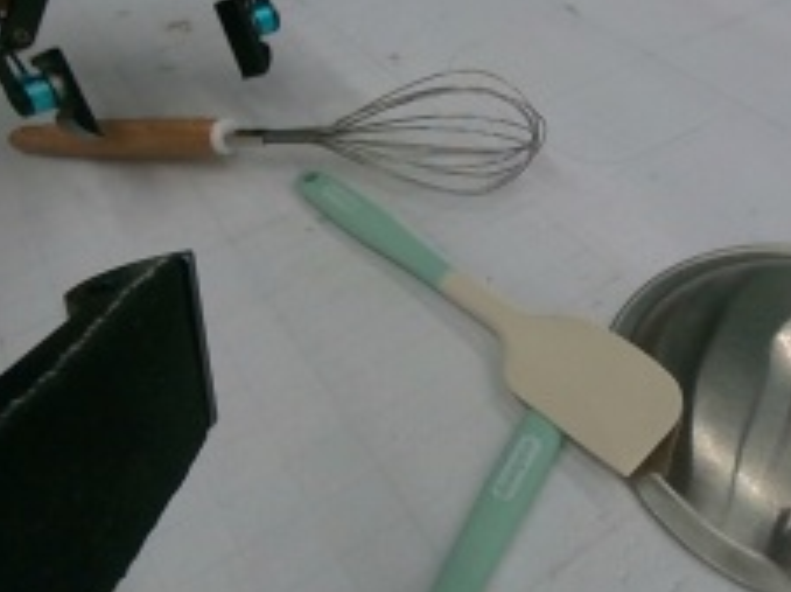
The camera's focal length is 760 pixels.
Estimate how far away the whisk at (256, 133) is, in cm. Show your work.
Physical size ≈ 26.9 cm
Opposite edges: (15, 133), (544, 133)
Size in pixels = 544 - 15 = 529 px
Depth = focal length * physical size / size in pixels = 760 * 26.9 / 529 = 38.6 cm
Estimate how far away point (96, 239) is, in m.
0.337
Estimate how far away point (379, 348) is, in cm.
28.1
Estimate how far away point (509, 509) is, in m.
0.225
